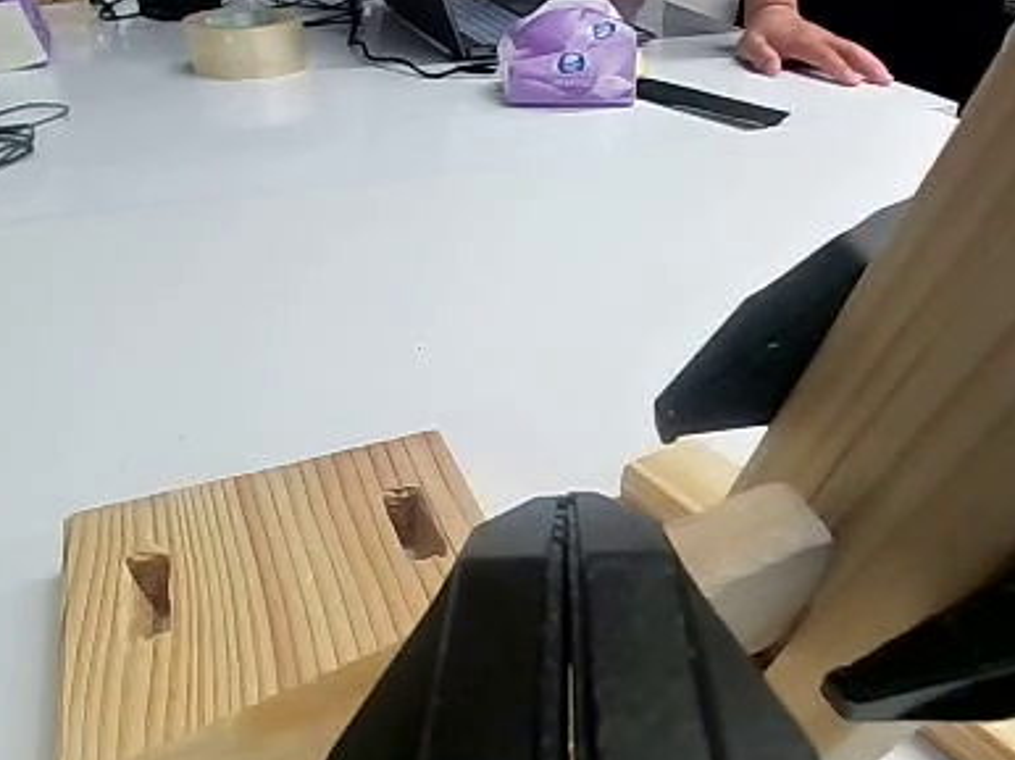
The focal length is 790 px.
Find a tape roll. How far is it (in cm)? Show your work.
Location: (237, 43)
Endpoints: (191, 46), (304, 39)
Span in the image = sqrt((304 - 191)^2 + (46 - 39)^2) = 113 px
Actual span: about 10.7 cm
Distance = focal length * actual span / span in the image = 790 * 10.7 / 113 = 74.8 cm
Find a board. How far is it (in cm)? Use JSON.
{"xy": [214, 595], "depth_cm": 25.0}
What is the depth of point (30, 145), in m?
0.62
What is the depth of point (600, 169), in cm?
61.6
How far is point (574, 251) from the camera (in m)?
0.50
